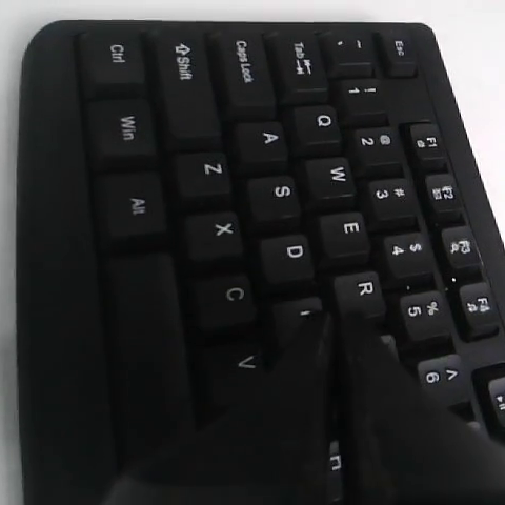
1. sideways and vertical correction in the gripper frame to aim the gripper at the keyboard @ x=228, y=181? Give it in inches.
1.2 inches to the left, 1.3 inches up
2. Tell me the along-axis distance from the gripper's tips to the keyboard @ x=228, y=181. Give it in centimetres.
Around 4.8 centimetres
